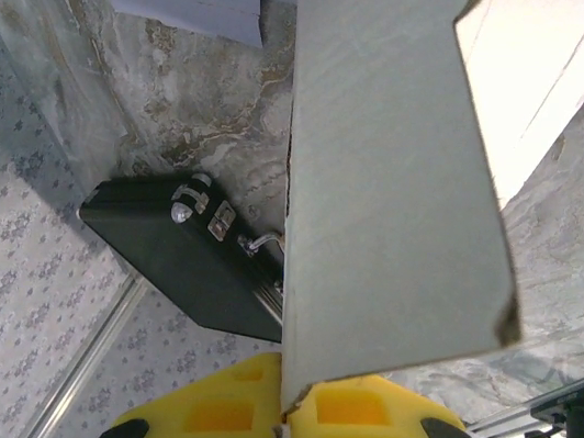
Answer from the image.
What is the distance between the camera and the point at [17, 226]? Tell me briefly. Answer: 575 millimetres, roughly.
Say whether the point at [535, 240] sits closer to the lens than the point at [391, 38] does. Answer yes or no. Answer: No.
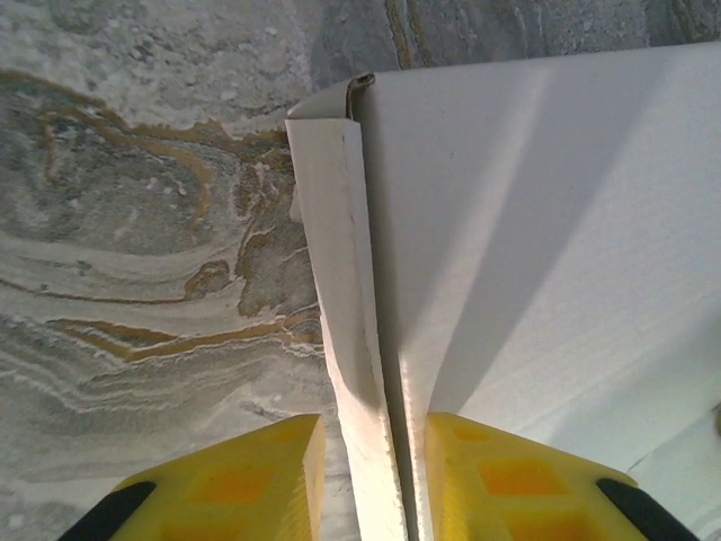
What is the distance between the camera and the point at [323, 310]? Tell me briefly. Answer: 103 millimetres, roughly.
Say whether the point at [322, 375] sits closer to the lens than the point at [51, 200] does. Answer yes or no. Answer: No.
